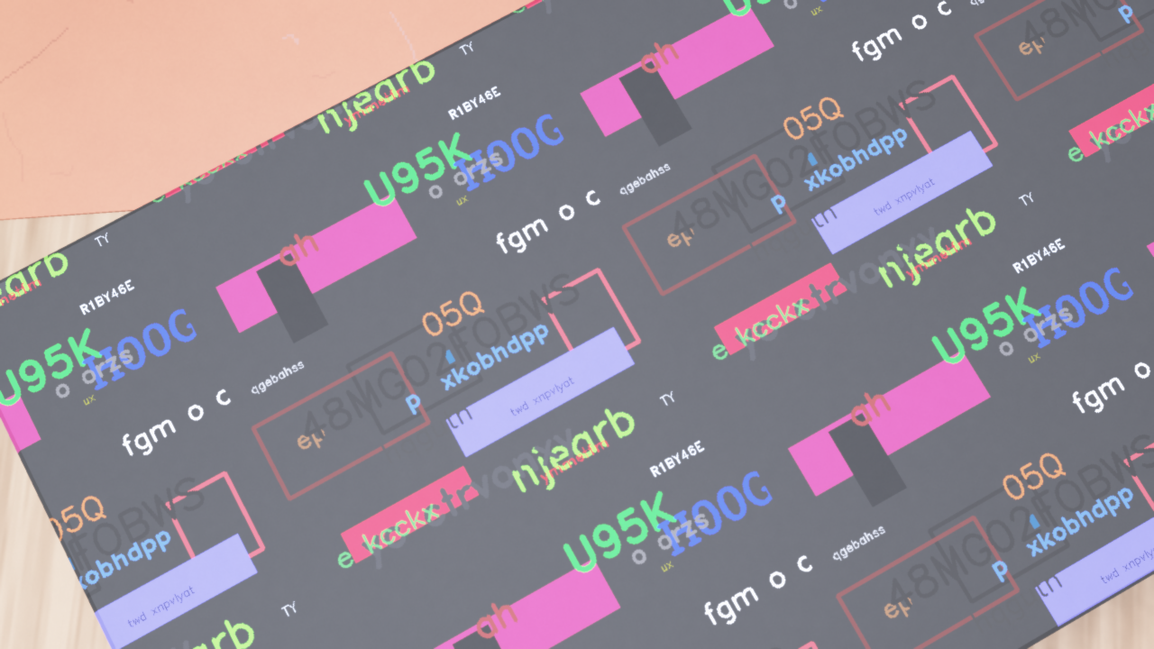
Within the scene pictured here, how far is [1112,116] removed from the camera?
8.05 inches

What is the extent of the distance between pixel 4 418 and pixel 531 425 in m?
0.07

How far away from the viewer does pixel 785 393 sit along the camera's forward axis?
197mm

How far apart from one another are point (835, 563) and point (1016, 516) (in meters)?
0.03

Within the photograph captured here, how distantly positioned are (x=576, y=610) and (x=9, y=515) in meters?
0.11

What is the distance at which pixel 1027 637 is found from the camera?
0.19 metres

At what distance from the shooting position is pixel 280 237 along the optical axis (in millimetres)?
202

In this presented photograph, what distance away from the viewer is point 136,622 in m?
0.19

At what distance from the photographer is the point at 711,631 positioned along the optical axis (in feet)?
0.63

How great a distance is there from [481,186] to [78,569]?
79mm

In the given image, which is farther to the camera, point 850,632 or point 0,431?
point 0,431

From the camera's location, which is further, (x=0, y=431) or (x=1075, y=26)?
(x=0, y=431)

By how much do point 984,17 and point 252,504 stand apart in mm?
129

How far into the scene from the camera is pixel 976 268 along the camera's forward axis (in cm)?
20.0

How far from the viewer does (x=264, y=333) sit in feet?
0.65

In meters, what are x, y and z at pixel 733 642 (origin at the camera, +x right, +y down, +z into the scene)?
(0.022, 0.044, 0.191)

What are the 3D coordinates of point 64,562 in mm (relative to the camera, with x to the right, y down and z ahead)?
(-90, 42, 243)

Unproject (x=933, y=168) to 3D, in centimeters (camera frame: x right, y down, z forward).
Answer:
(5.3, -2.3, 20.3)

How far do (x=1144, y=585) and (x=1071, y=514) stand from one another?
0.194 feet

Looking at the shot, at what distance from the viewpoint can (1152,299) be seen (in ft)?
0.65

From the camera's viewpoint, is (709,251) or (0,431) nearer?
(709,251)
